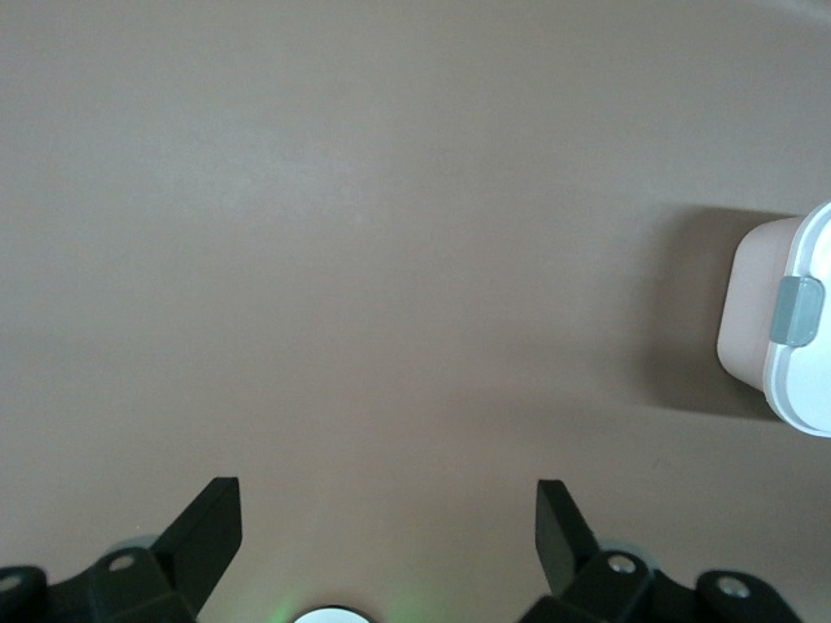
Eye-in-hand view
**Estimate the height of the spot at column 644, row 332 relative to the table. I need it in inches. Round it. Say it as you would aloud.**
Zero inches.

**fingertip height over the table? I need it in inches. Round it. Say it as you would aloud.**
Eighteen inches.

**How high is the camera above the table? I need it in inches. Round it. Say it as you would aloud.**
Twenty-five inches.

